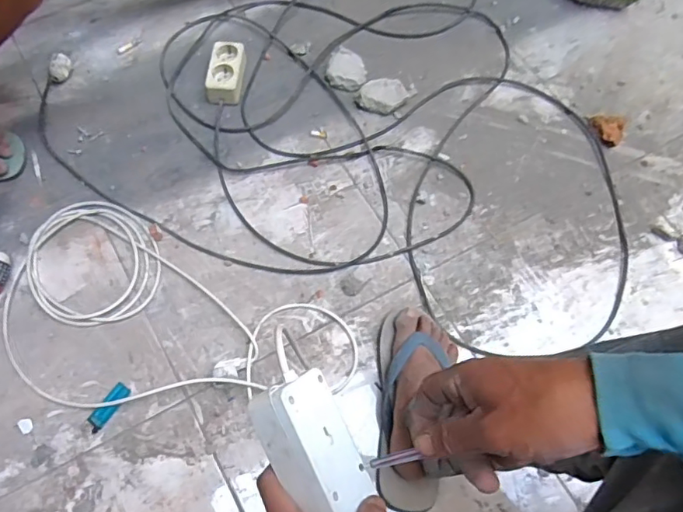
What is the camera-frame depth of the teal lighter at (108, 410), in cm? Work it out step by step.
Edge pixels: (129, 387), (91, 432)
Real size across the view ≈ 8.3 cm
Size in the image = √((129 − 91)² + (432 − 387)²) = 59 px
Focal length ≈ 530 px
Depth = focal length × real size ÷ size in the image = 530 × 8.3 ÷ 59 = 74.6 cm
